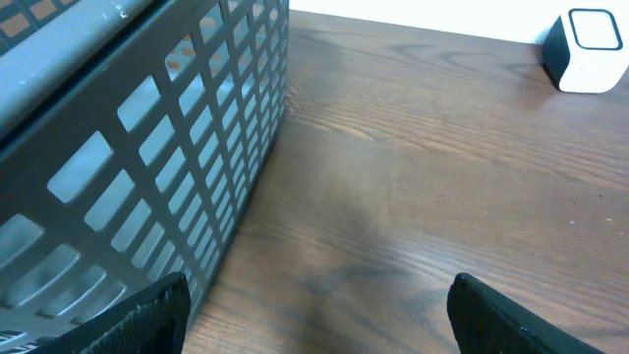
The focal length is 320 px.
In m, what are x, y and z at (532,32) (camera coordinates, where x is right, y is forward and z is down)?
(0.411, 0.600, -0.276)

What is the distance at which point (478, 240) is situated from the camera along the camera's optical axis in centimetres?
35.2

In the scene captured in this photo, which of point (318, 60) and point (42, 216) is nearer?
point (42, 216)

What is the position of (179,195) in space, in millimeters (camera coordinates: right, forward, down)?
(-81, 188, 10)

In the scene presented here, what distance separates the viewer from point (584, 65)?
476 mm

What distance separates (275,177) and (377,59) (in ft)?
1.03

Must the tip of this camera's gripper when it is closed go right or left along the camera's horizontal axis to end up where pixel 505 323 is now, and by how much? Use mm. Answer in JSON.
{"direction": "right", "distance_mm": 41}

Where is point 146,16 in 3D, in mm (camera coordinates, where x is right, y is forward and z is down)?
(-57, 107, -55)

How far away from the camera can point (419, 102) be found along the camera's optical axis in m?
0.49

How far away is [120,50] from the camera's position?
0.322 ft

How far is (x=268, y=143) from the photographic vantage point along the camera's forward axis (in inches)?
15.24

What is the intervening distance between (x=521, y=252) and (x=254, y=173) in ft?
1.00

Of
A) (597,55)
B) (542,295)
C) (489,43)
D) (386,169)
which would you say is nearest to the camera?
(542,295)

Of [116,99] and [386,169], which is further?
[386,169]

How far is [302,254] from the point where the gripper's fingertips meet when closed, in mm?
247

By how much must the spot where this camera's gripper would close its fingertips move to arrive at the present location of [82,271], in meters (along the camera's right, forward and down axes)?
(-0.089, 0.026, 0.002)

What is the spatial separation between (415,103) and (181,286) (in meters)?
0.46

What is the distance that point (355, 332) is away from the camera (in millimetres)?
293

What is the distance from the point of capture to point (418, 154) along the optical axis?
0.43 meters

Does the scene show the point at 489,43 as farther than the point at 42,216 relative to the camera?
Yes

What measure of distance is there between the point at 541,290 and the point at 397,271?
0.475 ft

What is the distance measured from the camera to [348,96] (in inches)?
19.62

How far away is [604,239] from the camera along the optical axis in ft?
1.17

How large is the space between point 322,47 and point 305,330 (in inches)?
18.93

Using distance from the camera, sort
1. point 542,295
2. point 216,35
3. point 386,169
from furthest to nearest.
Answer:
point 386,169
point 542,295
point 216,35

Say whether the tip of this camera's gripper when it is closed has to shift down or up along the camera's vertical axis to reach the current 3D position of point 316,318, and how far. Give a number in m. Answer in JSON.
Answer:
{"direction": "down", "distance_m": 0.098}

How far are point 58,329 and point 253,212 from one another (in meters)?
0.24
